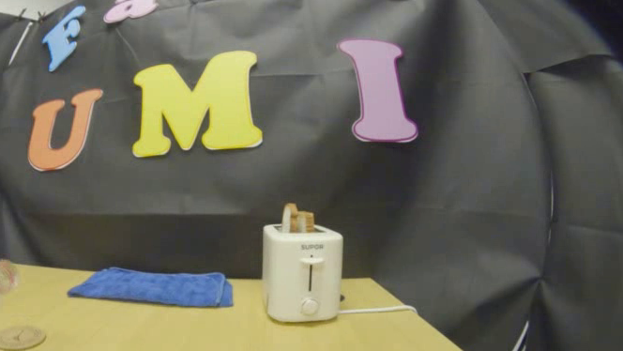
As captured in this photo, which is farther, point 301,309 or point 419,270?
point 419,270

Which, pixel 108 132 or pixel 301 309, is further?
pixel 108 132

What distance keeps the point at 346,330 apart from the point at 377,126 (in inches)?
20.19

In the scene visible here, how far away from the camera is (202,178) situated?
75.0 cm

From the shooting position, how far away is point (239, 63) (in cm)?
79.0

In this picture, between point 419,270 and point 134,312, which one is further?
point 419,270

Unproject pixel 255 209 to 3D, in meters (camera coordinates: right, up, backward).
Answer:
(-0.135, -0.093, -0.738)

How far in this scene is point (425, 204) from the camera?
0.741 m

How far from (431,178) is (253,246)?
1.604 ft

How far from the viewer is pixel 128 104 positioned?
819 mm

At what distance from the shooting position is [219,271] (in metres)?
0.736

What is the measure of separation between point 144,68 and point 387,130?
0.728 metres

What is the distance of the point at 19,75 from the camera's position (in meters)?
0.904

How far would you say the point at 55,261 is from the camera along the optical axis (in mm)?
731

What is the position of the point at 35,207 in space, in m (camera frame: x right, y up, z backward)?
(-0.939, -0.055, -0.757)

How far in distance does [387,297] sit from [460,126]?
0.525m

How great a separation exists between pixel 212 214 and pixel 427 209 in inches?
21.23

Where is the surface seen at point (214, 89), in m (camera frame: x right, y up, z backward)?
(-0.237, 0.273, -0.784)

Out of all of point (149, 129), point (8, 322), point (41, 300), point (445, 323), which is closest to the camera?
point (8, 322)

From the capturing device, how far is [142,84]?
2.674 ft

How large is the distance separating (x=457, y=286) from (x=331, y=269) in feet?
1.478

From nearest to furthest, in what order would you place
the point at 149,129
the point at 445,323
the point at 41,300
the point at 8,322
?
the point at 8,322, the point at 41,300, the point at 445,323, the point at 149,129

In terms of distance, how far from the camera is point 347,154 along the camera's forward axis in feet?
2.425
